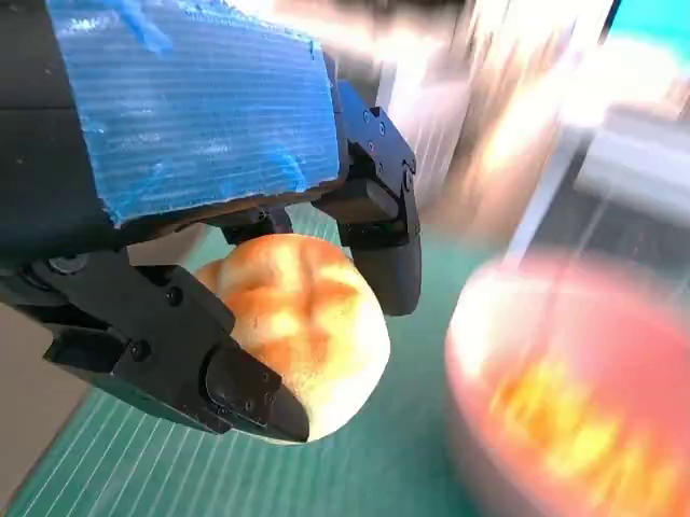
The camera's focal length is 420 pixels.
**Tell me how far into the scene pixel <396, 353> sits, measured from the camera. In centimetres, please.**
35.0 cm.

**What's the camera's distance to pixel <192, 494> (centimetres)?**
23.0 cm.

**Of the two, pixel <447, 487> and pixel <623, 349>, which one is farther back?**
Pixel <623, 349>.

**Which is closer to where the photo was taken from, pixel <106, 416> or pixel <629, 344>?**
Pixel <106, 416>.

